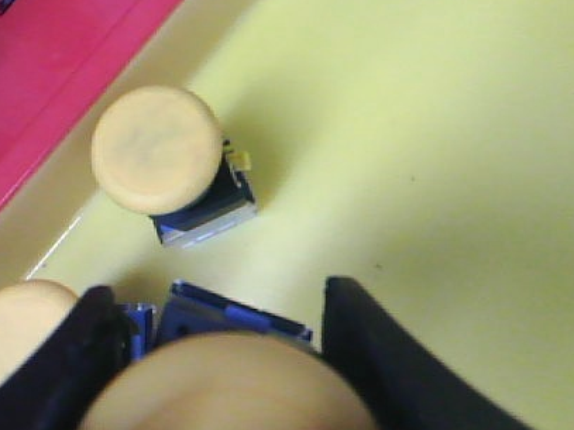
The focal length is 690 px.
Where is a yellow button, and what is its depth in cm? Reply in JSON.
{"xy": [157, 137], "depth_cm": 19.5}
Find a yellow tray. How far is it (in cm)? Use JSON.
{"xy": [426, 41], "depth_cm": 26.6}
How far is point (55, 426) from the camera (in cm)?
7.5
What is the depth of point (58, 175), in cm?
25.9
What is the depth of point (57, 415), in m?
0.076
